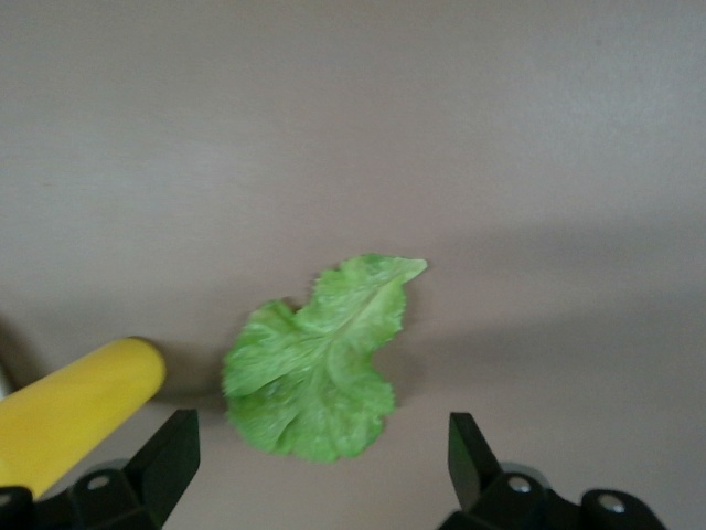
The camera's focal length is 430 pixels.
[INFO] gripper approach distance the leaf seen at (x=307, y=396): 0.126 m
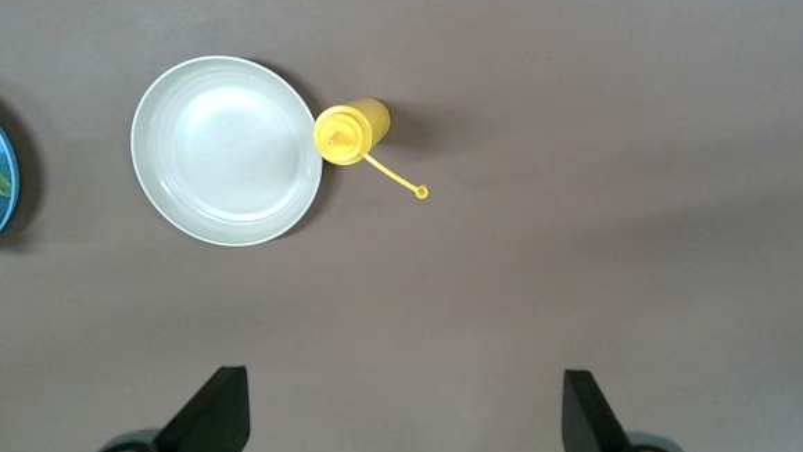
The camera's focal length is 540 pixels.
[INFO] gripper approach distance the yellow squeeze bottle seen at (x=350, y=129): 0.272 m
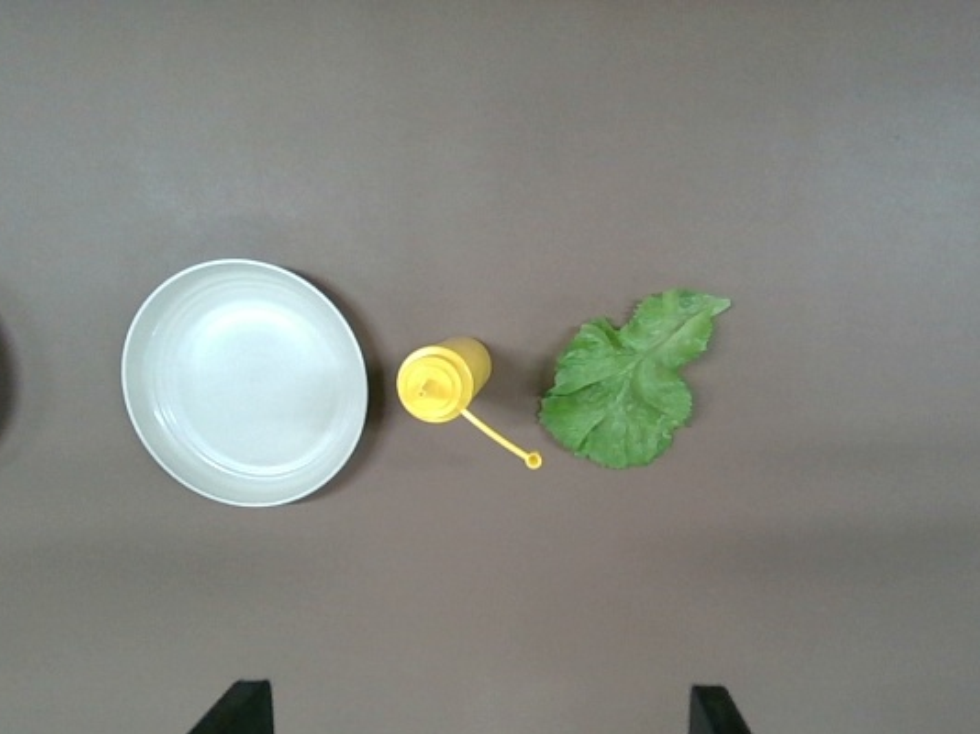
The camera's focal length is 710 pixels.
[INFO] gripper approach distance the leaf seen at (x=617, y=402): 0.421 m
